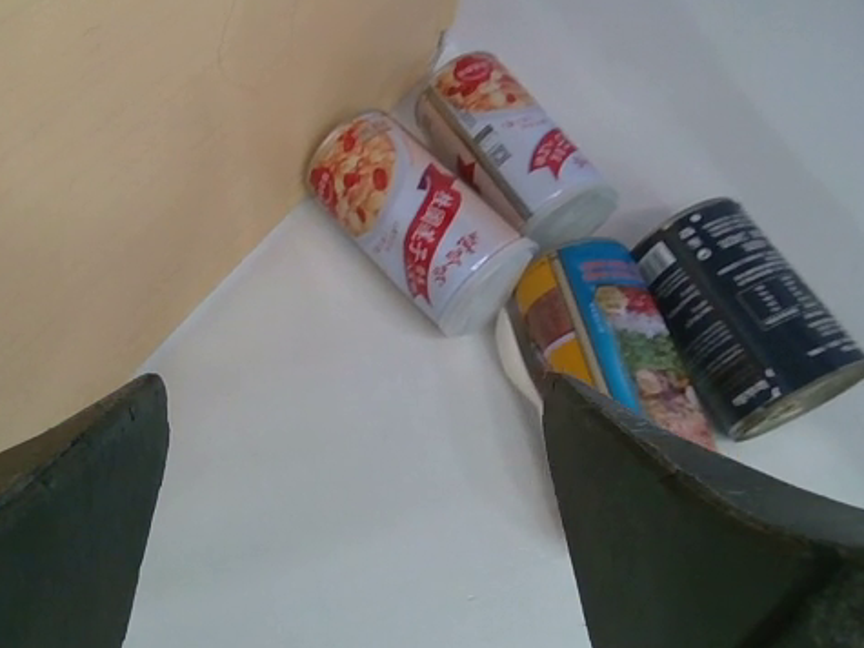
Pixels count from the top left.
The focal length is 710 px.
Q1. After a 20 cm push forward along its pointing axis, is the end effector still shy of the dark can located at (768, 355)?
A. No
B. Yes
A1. A.

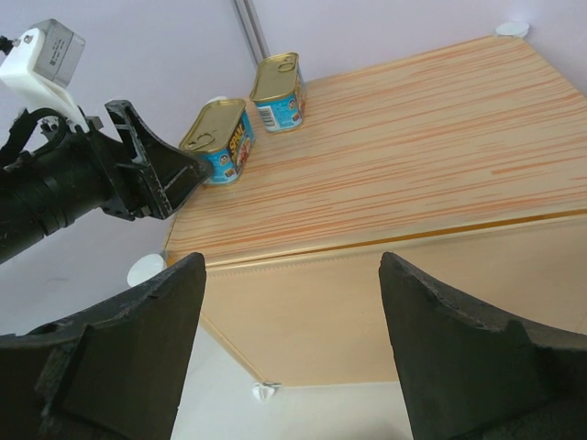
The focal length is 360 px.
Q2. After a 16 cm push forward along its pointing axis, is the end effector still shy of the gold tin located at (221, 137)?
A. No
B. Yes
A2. B.

